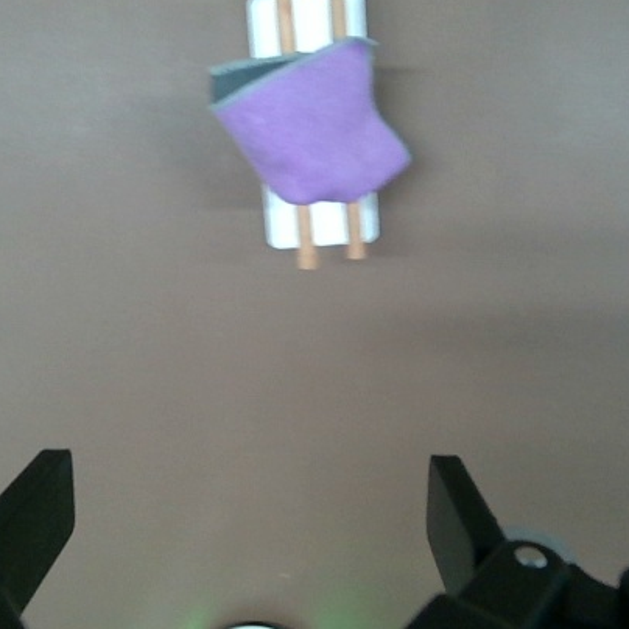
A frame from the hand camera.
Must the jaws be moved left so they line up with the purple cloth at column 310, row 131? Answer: No.
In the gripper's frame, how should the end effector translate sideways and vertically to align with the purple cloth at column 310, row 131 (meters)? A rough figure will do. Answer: 0.03 m to the right, 0.13 m up.
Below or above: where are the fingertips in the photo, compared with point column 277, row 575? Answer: Above.
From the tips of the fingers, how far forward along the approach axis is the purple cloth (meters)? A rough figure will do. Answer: 0.31 m.
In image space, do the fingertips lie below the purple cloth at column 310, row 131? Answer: Yes.
